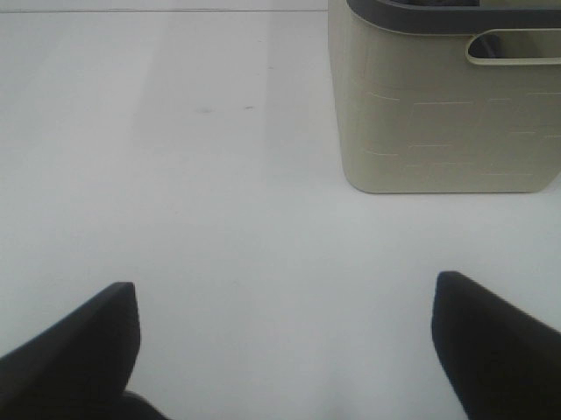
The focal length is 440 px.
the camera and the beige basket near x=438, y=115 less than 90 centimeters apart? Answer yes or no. yes
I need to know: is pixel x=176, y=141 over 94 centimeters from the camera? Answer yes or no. no
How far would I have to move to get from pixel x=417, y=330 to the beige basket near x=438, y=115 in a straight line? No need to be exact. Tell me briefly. The distance separating pixel x=417, y=330 and the beige basket near x=438, y=115 is roughly 17 centimeters.
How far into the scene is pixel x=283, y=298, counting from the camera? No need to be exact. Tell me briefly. The z-distance from the camera to pixel x=283, y=298 is 37 centimeters.
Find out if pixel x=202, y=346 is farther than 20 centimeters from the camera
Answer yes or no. yes
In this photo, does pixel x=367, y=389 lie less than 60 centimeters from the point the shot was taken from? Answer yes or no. yes
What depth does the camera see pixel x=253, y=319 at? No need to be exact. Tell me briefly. The distance from the camera to pixel x=253, y=319 is 36 centimeters.
